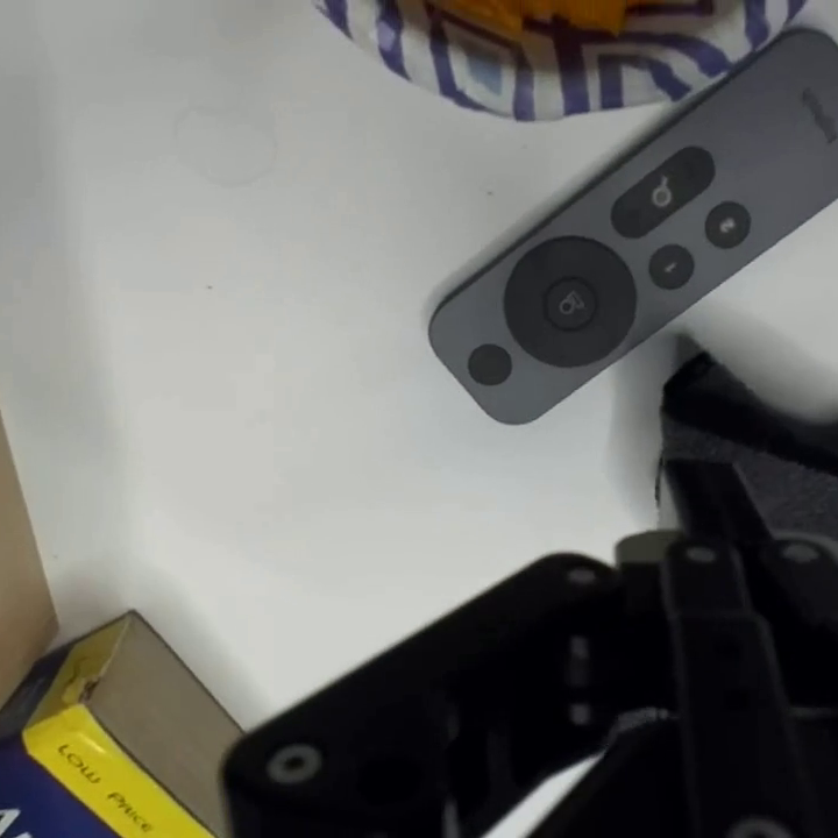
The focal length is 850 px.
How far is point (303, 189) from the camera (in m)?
0.24
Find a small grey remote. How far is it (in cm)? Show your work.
Pixel: (774, 143)
Endpoints: (612, 168), (707, 292)
Size in pixels = √((707 − 612)² + (292 − 168)²) = 156 px
Real size ≈ 4.6 cm
Distance from the camera = focal length × real size / size in pixels = 850 × 4.6 / 156 = 25.1 cm
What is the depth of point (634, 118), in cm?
23.9
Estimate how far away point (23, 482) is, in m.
0.27
